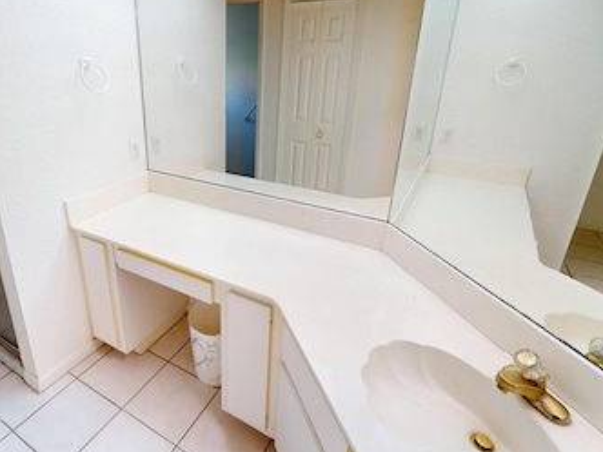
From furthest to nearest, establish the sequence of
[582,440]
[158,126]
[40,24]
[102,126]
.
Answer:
[158,126], [102,126], [40,24], [582,440]

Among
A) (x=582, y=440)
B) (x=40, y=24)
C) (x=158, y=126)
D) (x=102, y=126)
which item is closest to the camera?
(x=582, y=440)

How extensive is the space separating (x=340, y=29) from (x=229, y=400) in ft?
5.05

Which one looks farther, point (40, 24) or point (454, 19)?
point (454, 19)

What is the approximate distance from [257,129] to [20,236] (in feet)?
3.71

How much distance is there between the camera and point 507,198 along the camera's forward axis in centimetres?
141

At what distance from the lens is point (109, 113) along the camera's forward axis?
1521mm

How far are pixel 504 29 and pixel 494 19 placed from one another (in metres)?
0.06

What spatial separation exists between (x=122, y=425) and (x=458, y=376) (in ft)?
4.36

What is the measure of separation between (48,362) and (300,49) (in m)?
1.84

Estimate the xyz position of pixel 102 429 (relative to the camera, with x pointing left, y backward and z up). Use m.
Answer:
(0.87, -1.47, -0.85)

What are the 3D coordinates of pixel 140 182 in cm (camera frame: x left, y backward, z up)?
(92, -183, 25)

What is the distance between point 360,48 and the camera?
4.66ft

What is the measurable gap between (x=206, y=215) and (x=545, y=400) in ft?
4.35

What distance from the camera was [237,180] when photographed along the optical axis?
1.77m

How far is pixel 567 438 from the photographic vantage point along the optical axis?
904 millimetres

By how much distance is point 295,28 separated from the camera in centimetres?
145

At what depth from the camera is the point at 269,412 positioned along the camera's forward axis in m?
1.40

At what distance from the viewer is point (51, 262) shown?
1435 mm

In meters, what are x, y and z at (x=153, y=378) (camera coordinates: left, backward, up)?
(0.76, -1.74, -0.74)

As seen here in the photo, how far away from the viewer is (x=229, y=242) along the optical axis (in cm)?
151

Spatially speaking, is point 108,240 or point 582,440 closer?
point 582,440

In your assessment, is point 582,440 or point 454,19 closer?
point 582,440
